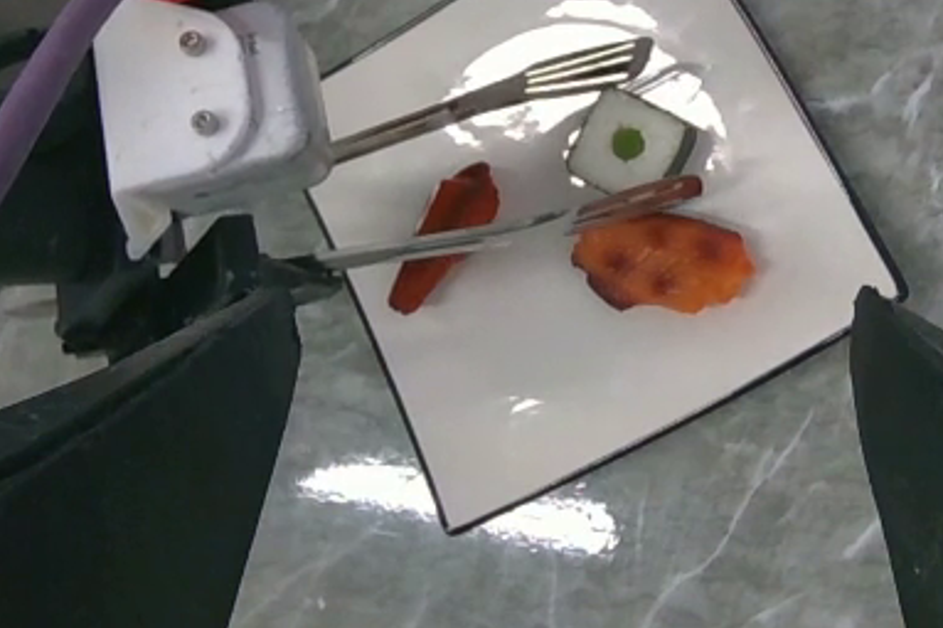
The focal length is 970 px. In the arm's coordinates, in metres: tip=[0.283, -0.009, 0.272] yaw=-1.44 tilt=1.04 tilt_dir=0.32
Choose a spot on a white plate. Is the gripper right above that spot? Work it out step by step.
White plate: at (525, 382)
Spot straight below the gripper: (782, 321)
Gap right in the image ≈ -0.108 m
Gap up in the image ≈ -0.027 m
Image right, in the arm's axes = (cos(yaw), sin(yaw)) = (cos(-1.44), sin(-1.44)) = (0.130, -0.991)
Image up, in the arm's axes = (-sin(yaw), cos(yaw)) = (0.991, 0.130)
Move = gap right × image right + gap up × image up = -0.108 × (0.130, -0.991) + (-0.027) × (0.991, 0.130) = (-0.041, 0.104) m
Goal = tip + move = (0.283, -0.009) + (-0.041, 0.104) = (0.242, 0.095) m
Distance to move = √((-0.041)² + 0.104²) = 0.112 m
Lined up (within 0.02 m)? 0.112 ≥ 0.02, so no
